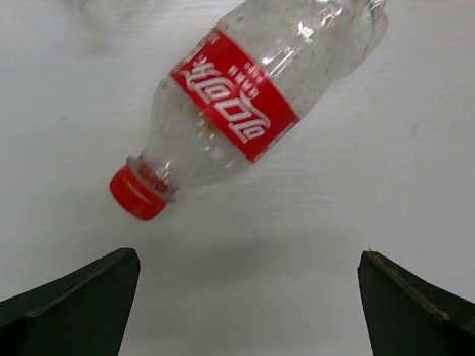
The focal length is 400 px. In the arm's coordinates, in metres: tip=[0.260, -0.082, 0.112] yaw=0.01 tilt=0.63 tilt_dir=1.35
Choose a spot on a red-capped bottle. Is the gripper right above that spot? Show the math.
Red-capped bottle: pixel (249, 99)
Where the gripper would land: (225, 196)
Offset right in the image ≈ 0.007 m
Offset up in the image ≈ 0.058 m
Image right, in the arm's axes = (cos(yaw), sin(yaw)) = (cos(0.01), sin(0.01)) = (1.000, 0.010)
Image up, in the arm's axes = (-sin(yaw), cos(yaw)) = (-0.010, 1.000)
Move = offset right · image right + offset up · image up = 0.007 · (1.000, 0.010) + 0.058 · (-0.010, 1.000) = (0.006, 0.058) m
Goal = tip + move = (0.260, -0.082) + (0.006, 0.058) = (0.266, -0.024) m
Length of the move = √(0.006² + 0.058²) = 0.058 m
Lined up (within 0.02 m)? 0.058 ≥ 0.02, so no
